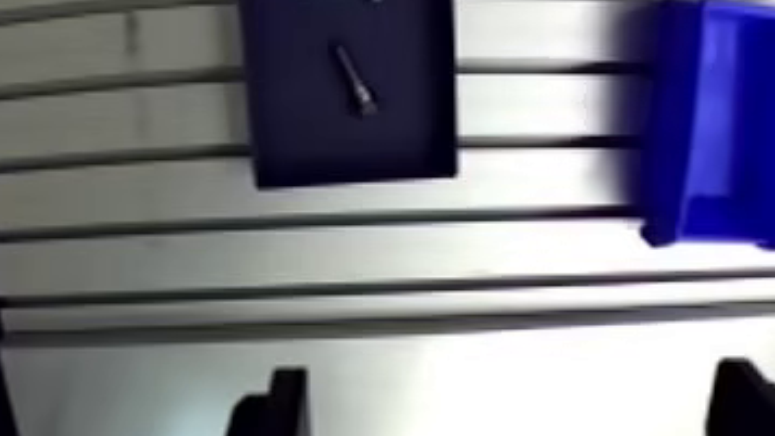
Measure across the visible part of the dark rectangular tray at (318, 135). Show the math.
Real size ~ 12.8 cm
Edges: (241, 31), (453, 21)
Apparent size = sqrt((453 - 241)**2 + (31 - 21)**2) = 212 px
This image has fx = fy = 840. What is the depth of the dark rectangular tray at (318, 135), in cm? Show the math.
Distance = focal length * real size / apparent size = 840 * 12.8 / 212 = 50.7 cm
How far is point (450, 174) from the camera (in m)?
0.509
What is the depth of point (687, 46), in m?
0.459
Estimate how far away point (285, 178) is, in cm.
52.1
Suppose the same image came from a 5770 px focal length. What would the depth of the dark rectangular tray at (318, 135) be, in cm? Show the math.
Distance = focal length * real size / apparent size = 5770 * 12.8 / 212 = 348.4 cm
